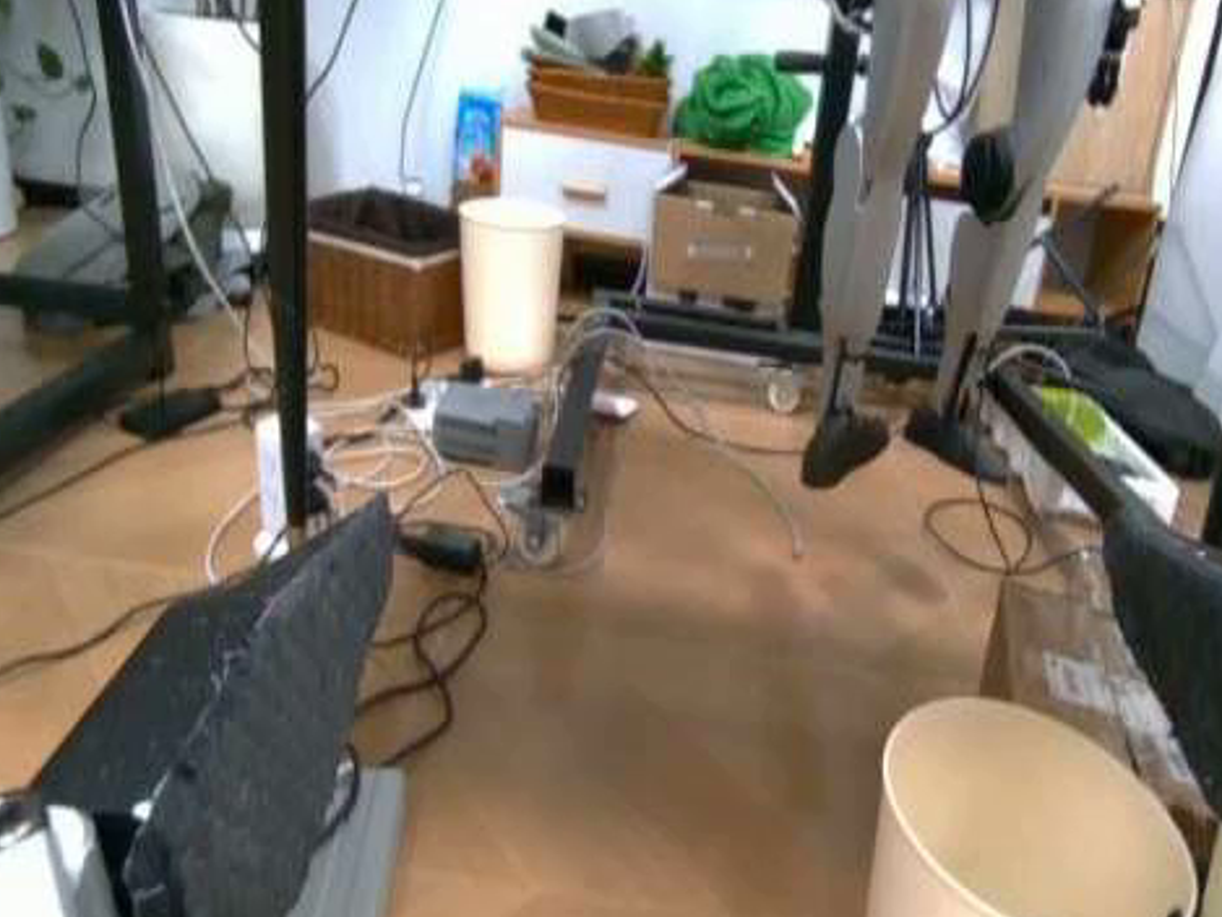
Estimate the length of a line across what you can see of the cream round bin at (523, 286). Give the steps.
Physical size ~ 21.7 cm
Opposite edges: (462, 286), (558, 286)
Apparent size = 558 - 462 = 96 px
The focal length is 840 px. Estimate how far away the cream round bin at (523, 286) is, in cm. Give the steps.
Distance = focal length * physical size / apparent size = 840 * 21.7 / 96 = 189.9 cm
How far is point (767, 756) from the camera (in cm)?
106.5
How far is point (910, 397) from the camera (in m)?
2.175
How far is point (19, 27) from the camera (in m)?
2.239
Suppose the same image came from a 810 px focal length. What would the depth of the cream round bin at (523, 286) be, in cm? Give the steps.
Distance = focal length * physical size / apparent size = 810 * 21.7 / 96 = 183.1 cm
